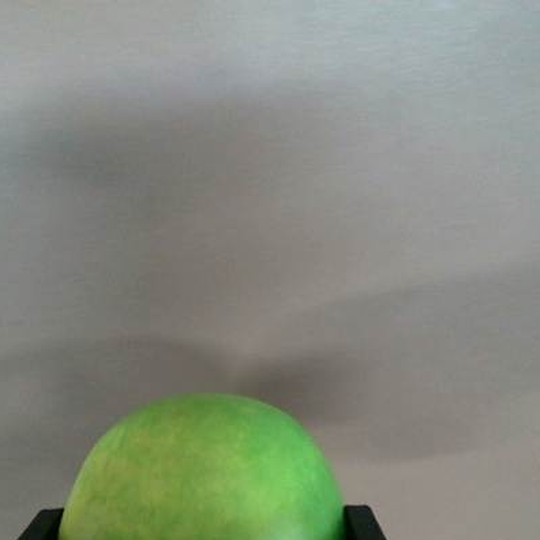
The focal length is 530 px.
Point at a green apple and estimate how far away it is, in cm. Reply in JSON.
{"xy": [202, 531], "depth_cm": 12.2}
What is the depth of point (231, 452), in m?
0.134
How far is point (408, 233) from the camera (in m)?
0.197
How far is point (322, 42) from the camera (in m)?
0.171
